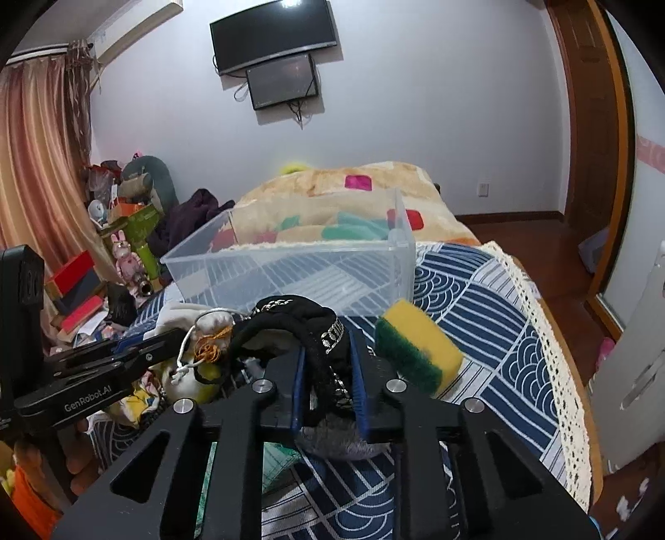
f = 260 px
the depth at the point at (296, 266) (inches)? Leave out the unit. 8.1
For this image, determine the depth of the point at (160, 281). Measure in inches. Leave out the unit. 33.9
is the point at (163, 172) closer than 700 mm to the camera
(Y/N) N
